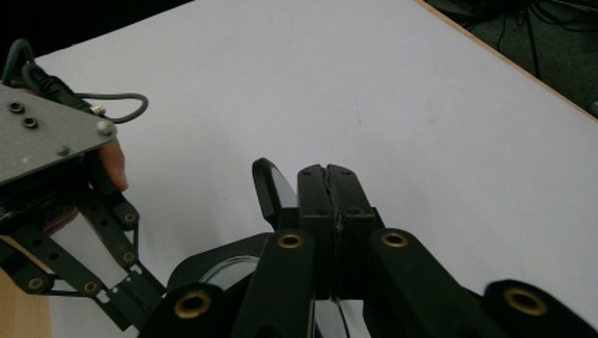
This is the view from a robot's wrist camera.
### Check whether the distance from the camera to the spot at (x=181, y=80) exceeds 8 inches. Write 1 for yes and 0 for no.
1

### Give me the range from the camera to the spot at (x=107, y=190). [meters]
About 0.171 meters.

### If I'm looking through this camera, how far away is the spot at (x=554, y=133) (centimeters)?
About 29.4 centimeters.

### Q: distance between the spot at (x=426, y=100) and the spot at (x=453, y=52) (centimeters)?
About 8.6 centimeters.

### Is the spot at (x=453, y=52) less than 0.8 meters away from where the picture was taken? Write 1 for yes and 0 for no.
1

